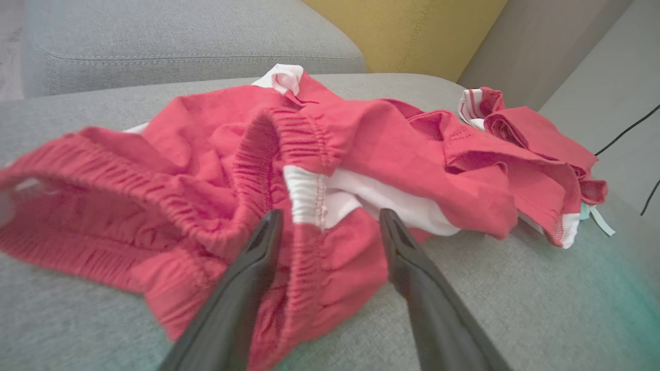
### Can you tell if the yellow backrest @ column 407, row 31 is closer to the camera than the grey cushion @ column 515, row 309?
No

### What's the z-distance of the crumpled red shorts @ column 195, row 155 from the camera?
Maybe 0.124 meters.

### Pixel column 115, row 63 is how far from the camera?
Pixel column 115, row 63 sits about 0.289 meters away.

